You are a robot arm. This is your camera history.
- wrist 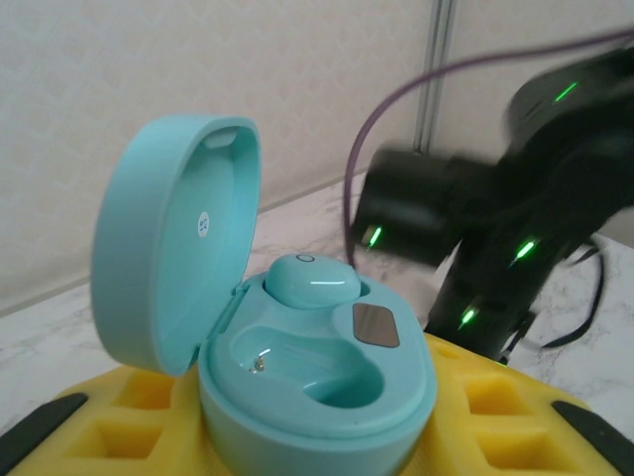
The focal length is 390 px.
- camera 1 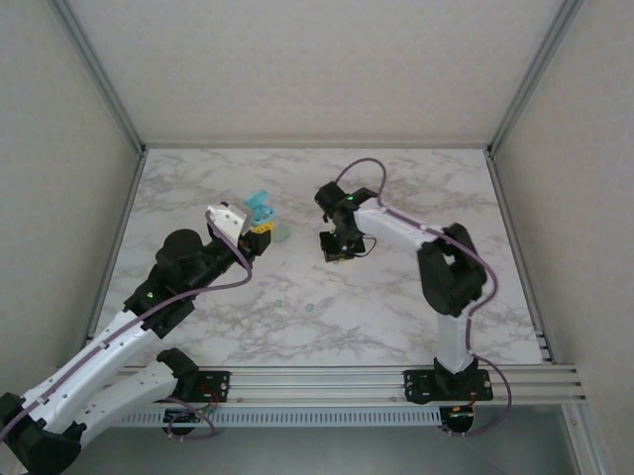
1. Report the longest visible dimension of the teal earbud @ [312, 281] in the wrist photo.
~2.1 centimetres
